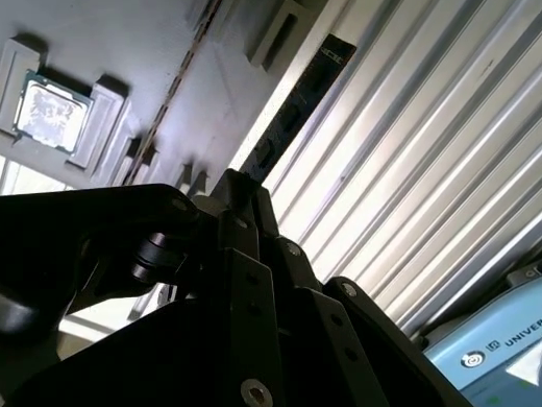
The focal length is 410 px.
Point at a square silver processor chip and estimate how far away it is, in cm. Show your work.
Location: (52, 114)
Edge pixels: (20, 100), (83, 127)
Span in pixels = √((83 − 20)² + (127 − 100)²) = 69 px
Physical span ≈ 3.6 cm
Depth = focal length × physical span ÷ span in pixels = 410 × 3.6 ÷ 69 = 21.4 cm
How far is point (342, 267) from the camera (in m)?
0.308
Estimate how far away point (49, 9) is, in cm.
21.1
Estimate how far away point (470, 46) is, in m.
0.230
